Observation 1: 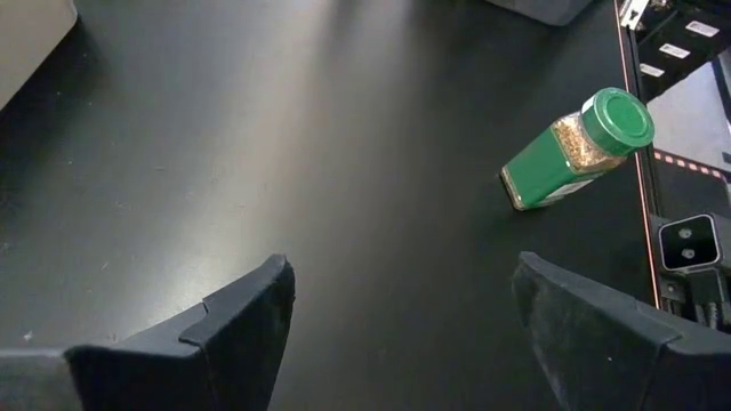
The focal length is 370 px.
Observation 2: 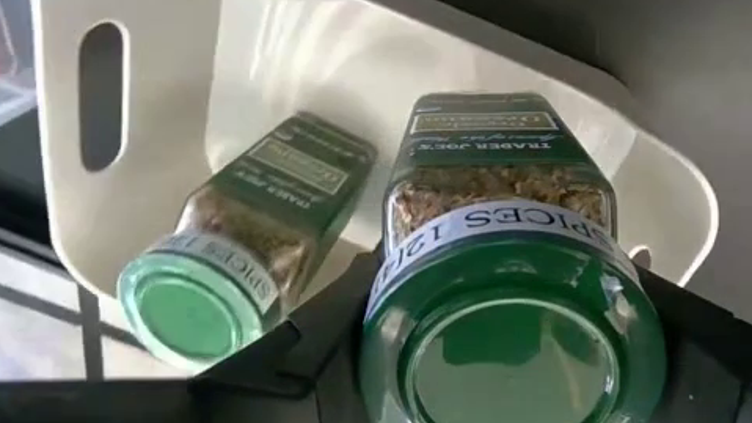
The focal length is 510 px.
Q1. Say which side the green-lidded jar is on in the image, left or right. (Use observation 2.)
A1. Left

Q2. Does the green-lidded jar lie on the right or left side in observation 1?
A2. Right

